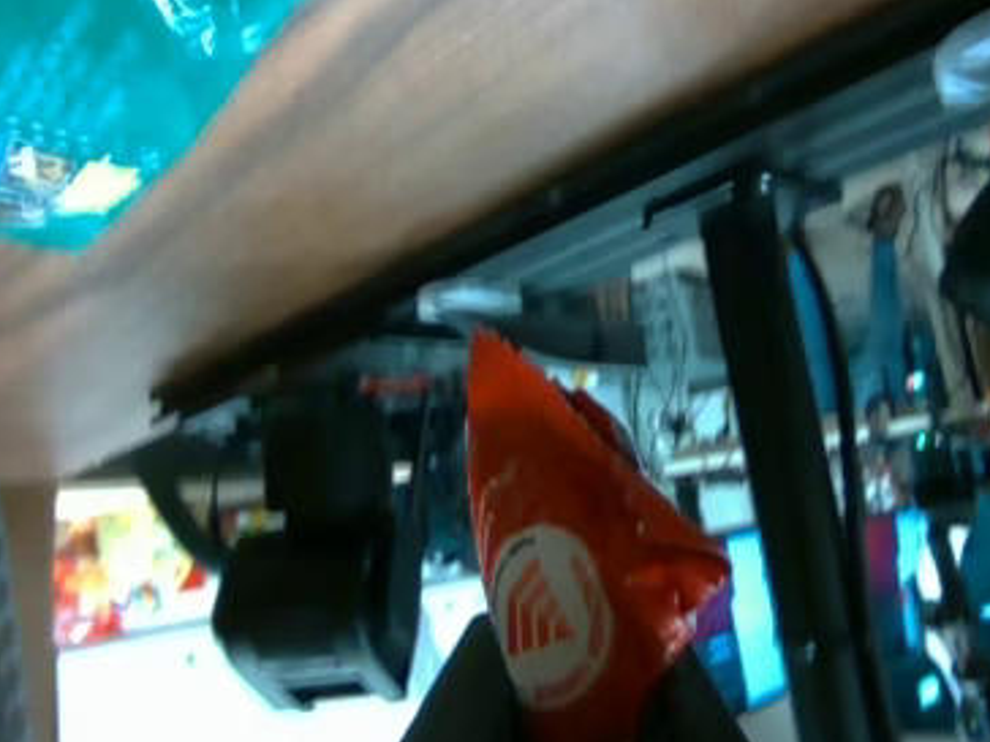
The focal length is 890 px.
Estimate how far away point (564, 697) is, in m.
0.073
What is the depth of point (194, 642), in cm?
218.0
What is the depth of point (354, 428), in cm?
40.0
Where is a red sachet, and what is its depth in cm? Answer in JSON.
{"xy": [602, 566], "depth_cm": 7.7}
